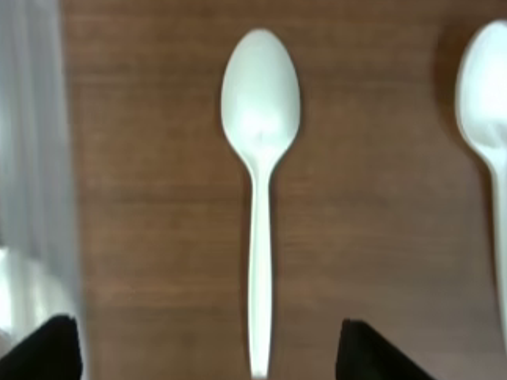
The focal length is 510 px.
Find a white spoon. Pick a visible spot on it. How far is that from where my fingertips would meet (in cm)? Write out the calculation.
Where the fingertips would meet: pixel (206, 340), depth ≈ 9.5 cm
White spoon: pixel (259, 82), depth ≈ 23.4 cm
Forward = object depth - fingertip depth = 23.4 - 9.5 = 13.9 cm
Right of the fingertips ≈ 2.4 cm
Down from the fingertips ≈ -6.7 cm
Distance = √(forward² + right² + down²) = √(13.9² + 2.4² + (-6.7)²) = 15.6 cm
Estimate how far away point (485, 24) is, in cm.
23.7
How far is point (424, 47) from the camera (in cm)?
23.8
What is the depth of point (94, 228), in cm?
24.5
